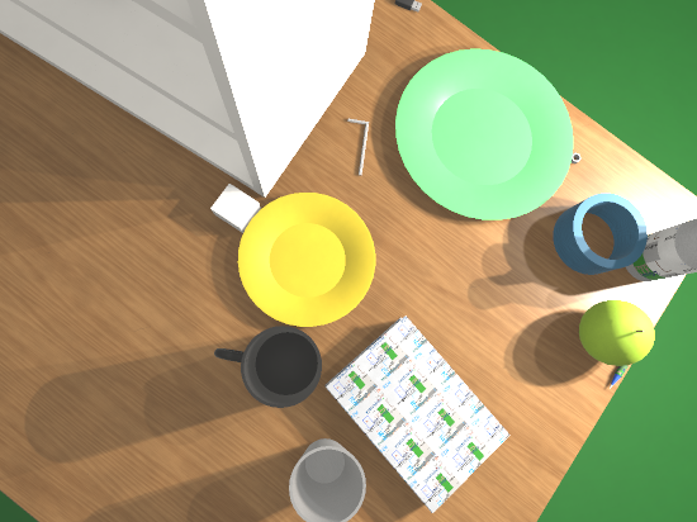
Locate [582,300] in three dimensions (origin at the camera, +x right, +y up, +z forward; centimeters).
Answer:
(31.2, -5.4, 59.8)

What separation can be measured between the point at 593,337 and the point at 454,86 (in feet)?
1.245

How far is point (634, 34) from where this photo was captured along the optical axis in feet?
5.022

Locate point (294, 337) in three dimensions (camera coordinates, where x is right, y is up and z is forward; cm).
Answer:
(-6.7, -9.5, 55.4)

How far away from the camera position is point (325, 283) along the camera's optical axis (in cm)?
57.0

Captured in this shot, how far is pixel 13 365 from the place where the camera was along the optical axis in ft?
1.725

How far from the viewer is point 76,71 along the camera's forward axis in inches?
23.09

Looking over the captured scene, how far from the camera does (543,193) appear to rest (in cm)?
60.7

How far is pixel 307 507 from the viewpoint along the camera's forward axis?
1.476 feet

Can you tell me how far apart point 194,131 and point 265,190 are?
12.1cm

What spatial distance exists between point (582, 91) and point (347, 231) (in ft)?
4.191

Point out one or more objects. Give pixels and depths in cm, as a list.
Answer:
- cup (327, 484): 52.0 cm
- plate (484, 134): 62.9 cm
- bottle (692, 247): 50.8 cm
- block (236, 208): 55.8 cm

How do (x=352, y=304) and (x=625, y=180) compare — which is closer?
(x=352, y=304)

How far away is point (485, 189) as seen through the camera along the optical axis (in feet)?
2.004

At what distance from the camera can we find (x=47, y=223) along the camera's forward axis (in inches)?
22.08

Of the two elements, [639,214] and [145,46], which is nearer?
[145,46]

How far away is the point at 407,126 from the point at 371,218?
13.5 cm

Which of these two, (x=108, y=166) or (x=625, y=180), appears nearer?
(x=108, y=166)
